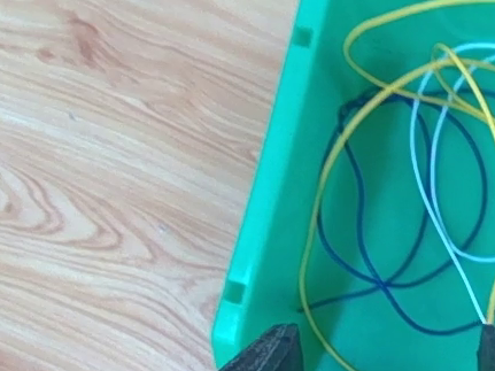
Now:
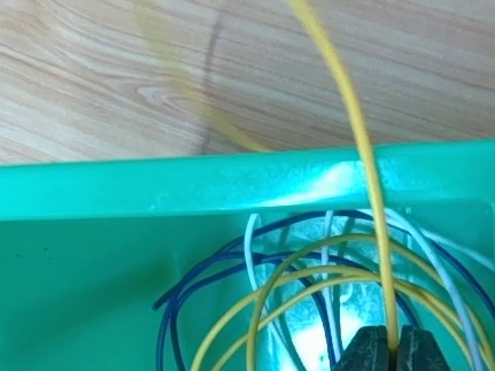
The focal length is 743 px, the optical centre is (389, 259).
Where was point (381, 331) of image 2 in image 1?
moved
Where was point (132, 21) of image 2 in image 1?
[254, 110]
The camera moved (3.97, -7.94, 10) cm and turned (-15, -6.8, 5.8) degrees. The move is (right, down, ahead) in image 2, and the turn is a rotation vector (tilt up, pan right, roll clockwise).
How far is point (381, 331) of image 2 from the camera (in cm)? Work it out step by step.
Match in image 1: it moved, so can't triangulate
Estimated depth ≈ 14.1 cm
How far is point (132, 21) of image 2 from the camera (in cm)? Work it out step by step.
Match in image 1: (254, 110)
Lens distortion: small
Corrected for the turn = (254, 110) rotated by (15, 6.8, -5.8) degrees = (310, -93)
Disparity in x = 310 - 132 = 178 px
Pixels from centre = 310 - 389 = -79 px
Depth = (focal length × move right - pixels from centre × move ahead) / disparity = (743 × 3.97 - (-79) × 10) / 178 = (2949.71 - (-790)) / 178 = 3739.71 / 178 = 21.0 cm
